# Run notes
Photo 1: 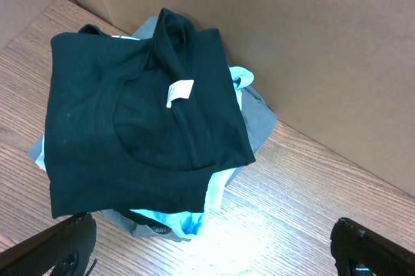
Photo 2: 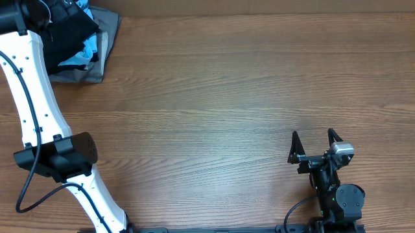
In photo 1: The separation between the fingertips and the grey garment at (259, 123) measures 0.33 metres.
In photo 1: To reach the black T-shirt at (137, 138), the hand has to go left.
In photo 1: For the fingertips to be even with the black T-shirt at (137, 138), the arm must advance 0.17 metres.
